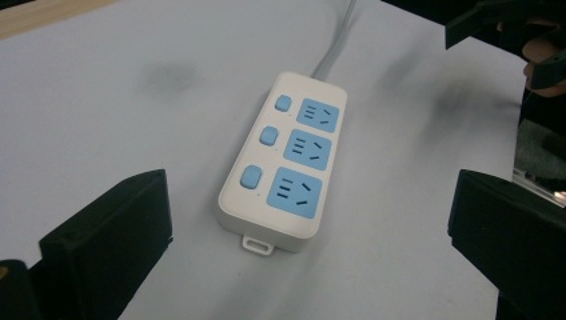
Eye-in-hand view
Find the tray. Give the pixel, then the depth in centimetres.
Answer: No tray in this image.
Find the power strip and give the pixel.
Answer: (285, 163)
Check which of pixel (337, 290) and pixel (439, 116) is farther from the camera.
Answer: Pixel (439, 116).
